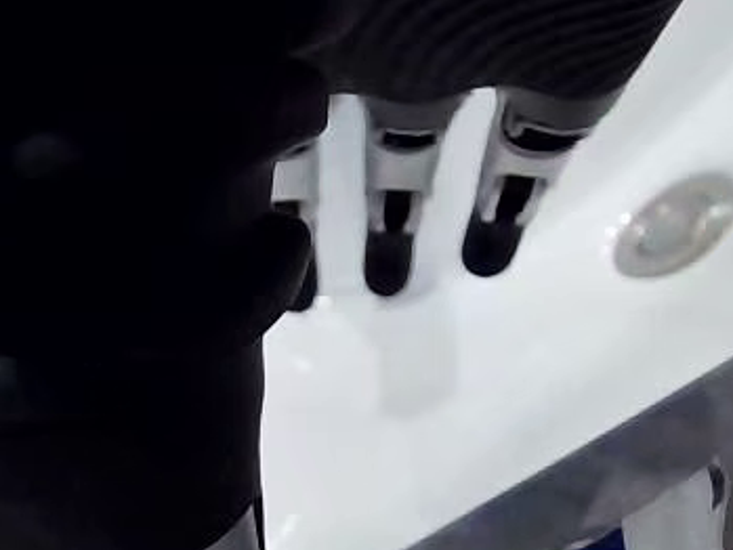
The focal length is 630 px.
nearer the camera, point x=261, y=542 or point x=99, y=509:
Point x=99, y=509.
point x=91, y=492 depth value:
6 cm.
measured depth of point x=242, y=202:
6 cm.
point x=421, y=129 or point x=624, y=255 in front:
Point x=421, y=129.
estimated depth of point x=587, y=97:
11 cm.
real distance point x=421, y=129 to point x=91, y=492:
10 cm.
